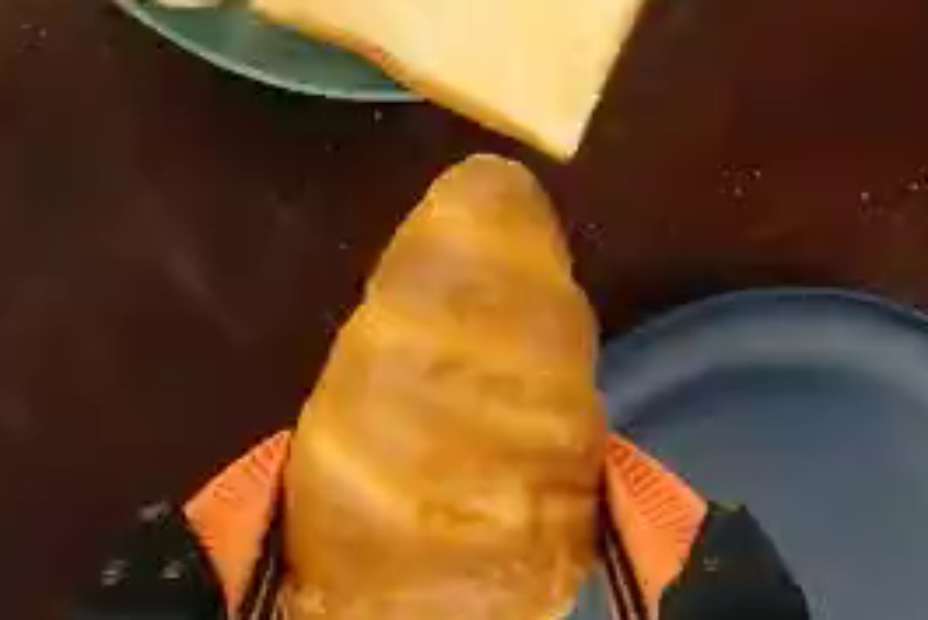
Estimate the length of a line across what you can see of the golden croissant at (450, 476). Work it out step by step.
Physical size ≈ 6.2 cm
Edge pixels: (285, 467), (596, 484)
Size in pixels = √((596 − 285)² + (484 − 467)²) = 311 px
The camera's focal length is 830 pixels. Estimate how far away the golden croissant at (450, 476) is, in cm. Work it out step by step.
Depth = focal length × physical size ÷ size in pixels = 830 × 6.2 ÷ 311 = 16.5 cm
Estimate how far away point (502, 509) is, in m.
0.158
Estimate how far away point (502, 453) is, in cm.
15.8
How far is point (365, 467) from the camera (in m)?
0.156
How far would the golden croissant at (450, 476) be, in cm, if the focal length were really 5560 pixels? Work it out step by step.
Depth = focal length × physical size ÷ size in pixels = 5560 × 6.2 ÷ 311 = 110.8 cm
